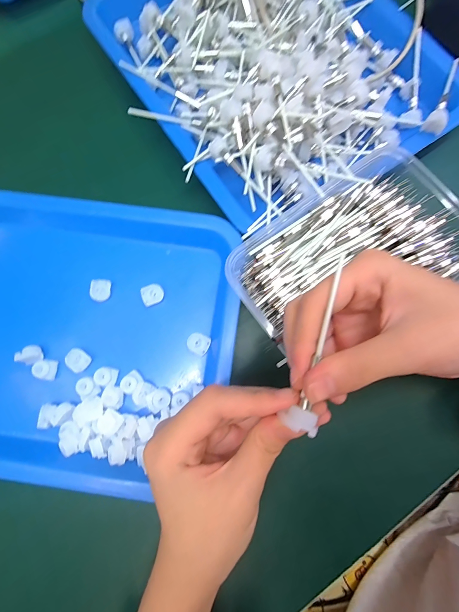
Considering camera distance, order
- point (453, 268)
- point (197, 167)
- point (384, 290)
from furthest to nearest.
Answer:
point (197, 167)
point (453, 268)
point (384, 290)

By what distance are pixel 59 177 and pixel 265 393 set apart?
0.417 metres

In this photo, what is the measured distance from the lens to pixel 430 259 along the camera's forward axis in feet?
0.697

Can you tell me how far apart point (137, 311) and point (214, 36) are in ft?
0.923

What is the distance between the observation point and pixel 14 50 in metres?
0.365

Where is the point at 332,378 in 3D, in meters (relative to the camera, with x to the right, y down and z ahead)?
(0.046, 0.033, 0.135)

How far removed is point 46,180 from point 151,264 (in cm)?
23.6

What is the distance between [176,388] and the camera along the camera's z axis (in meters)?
0.252

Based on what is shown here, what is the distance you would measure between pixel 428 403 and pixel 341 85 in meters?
0.293

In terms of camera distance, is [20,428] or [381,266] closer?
[381,266]

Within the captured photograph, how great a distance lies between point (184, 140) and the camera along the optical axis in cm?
27.1

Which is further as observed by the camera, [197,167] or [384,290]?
[197,167]

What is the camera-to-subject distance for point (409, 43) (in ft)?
0.945

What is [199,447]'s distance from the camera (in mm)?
152

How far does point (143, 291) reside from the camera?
263mm

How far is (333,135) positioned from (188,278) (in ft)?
0.616

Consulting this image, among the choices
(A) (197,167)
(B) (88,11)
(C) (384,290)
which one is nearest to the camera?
(C) (384,290)

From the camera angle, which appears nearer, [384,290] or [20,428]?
[384,290]

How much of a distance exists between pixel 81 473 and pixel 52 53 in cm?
48.3

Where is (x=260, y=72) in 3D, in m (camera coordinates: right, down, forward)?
(0.027, -0.205, 0.263)

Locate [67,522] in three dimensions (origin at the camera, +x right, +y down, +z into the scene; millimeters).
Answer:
(-257, 343, 475)

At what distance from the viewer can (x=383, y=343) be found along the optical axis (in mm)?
137

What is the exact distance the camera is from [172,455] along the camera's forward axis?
0.146 metres
